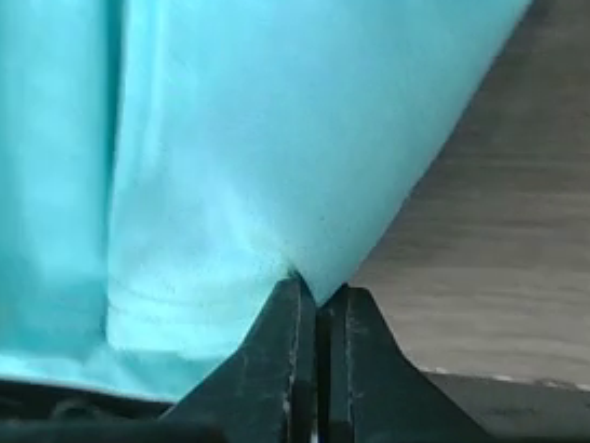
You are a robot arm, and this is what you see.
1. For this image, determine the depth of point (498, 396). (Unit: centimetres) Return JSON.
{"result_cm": 20.3}
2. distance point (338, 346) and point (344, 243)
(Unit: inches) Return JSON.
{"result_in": 1.7}
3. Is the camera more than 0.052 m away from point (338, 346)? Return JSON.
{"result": true}
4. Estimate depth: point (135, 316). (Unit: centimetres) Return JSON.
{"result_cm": 17.8}
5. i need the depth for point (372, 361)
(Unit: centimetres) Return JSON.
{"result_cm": 10.4}
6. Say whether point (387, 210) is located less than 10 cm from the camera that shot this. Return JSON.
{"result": false}
